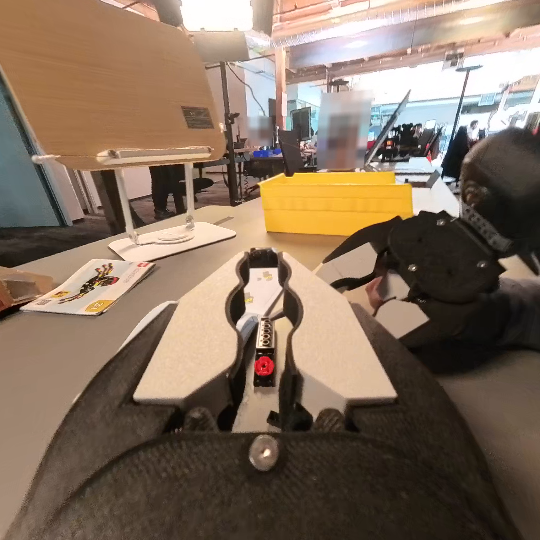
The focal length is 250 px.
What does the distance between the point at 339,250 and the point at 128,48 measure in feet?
1.643

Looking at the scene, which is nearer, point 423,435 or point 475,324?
point 423,435

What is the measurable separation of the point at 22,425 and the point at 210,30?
1.064 meters

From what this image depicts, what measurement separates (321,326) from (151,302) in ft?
0.936

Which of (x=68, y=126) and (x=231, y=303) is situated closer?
(x=231, y=303)

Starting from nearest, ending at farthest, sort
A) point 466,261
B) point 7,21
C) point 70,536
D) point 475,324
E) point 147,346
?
point 70,536, point 147,346, point 466,261, point 475,324, point 7,21

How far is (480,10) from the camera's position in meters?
4.324

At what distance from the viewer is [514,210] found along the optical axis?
0.117 meters

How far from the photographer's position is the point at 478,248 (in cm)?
17.9

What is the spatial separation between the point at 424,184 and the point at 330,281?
142.5 cm

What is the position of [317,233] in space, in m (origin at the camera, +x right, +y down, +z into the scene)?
(0.099, -0.076, 0.539)

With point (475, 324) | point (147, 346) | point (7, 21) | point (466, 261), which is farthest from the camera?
point (7, 21)

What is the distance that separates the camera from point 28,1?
0.335m

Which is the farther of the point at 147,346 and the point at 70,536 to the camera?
the point at 147,346

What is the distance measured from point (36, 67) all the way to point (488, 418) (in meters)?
0.602

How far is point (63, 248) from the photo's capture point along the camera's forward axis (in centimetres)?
269.6

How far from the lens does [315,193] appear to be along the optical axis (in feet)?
1.627

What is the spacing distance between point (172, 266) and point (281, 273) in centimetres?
32.7

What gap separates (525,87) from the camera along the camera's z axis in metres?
5.133

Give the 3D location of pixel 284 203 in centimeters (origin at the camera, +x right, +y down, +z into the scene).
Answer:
(2.9, -13.6, 52.3)

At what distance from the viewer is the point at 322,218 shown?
20.39 inches

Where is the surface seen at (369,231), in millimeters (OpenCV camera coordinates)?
(82, -31, 210)

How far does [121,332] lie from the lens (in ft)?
0.860
